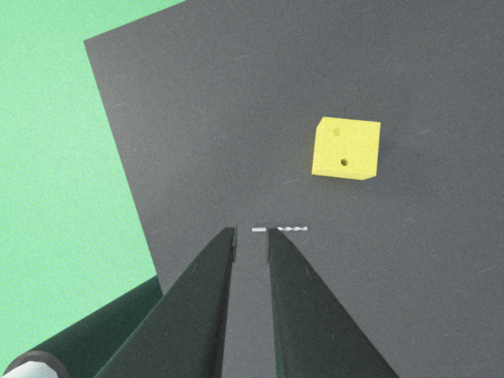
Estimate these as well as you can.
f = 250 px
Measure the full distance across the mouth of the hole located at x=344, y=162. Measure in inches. about 0.4 inches
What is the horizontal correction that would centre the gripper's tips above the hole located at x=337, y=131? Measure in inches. about 5.3 inches
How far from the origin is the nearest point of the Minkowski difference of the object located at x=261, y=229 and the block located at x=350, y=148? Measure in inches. about 2.6 inches
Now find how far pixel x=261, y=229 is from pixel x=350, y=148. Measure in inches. about 5.5 inches
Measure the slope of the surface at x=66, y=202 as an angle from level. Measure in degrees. about 0°
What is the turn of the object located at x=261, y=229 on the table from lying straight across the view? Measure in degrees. about 1°
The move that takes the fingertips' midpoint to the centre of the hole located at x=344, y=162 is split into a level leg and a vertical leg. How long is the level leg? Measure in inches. about 4.6 inches
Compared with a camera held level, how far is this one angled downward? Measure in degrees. about 84°
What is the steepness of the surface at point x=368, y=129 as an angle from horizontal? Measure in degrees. about 0°
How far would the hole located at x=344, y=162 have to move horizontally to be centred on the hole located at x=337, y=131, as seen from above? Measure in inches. about 1.4 inches
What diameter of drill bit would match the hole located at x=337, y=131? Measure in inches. about 0.4 inches
